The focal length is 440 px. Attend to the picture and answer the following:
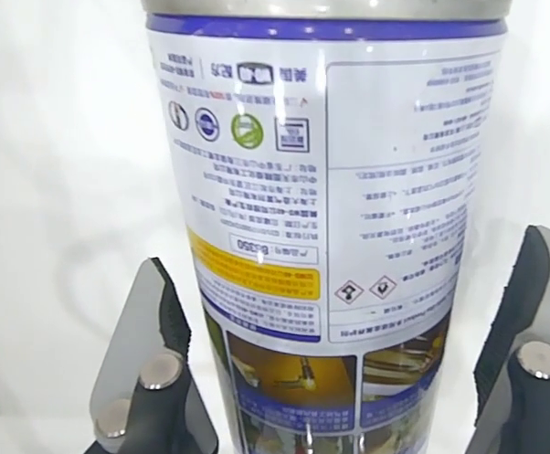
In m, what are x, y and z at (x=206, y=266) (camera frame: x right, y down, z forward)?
(-0.013, 0.008, 0.089)

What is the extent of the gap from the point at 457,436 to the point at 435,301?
136 millimetres

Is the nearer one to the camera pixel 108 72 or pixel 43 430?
pixel 108 72

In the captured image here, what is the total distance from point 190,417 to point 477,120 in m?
0.077

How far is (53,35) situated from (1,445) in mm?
229

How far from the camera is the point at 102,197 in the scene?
0.162 m

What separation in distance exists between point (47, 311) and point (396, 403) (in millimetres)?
156

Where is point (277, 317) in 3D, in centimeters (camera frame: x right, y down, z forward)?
(0.1, 1.8, 8.6)

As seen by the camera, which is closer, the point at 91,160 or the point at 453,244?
the point at 453,244

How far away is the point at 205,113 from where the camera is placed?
0.074 meters

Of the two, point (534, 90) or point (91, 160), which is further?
point (91, 160)

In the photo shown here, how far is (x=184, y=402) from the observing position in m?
0.087

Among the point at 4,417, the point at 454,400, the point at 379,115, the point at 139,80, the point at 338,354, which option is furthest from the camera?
the point at 4,417

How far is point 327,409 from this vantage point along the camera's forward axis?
0.298 ft

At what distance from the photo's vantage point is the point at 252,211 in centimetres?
7.8

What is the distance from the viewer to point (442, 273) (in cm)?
8.9

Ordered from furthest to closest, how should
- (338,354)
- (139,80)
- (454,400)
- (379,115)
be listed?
1. (454,400)
2. (139,80)
3. (338,354)
4. (379,115)

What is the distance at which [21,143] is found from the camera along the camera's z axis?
0.515 feet

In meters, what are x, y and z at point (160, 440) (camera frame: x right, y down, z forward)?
(-0.018, 0.035, 0.077)

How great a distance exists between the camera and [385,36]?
6.2 cm

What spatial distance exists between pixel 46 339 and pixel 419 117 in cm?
19.4

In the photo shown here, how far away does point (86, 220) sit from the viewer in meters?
0.168
